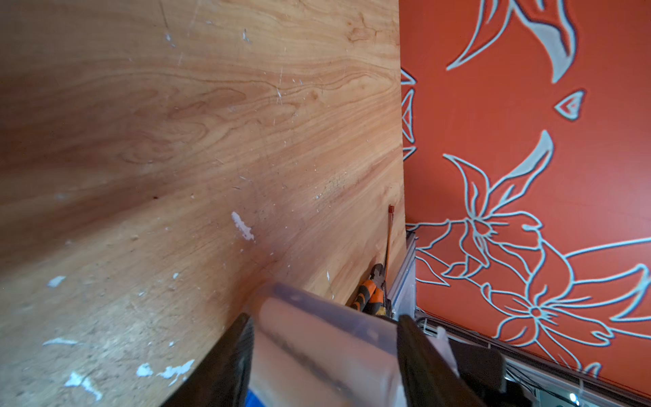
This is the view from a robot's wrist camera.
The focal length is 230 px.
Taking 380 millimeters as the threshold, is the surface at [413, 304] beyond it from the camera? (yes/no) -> Yes
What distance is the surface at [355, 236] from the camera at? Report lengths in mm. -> 327 millimeters
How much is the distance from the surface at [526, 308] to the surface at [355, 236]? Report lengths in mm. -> 521 millimeters
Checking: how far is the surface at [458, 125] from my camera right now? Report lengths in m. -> 0.472 meters
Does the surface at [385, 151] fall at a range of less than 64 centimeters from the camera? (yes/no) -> Yes
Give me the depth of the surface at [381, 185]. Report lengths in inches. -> 15.3 inches
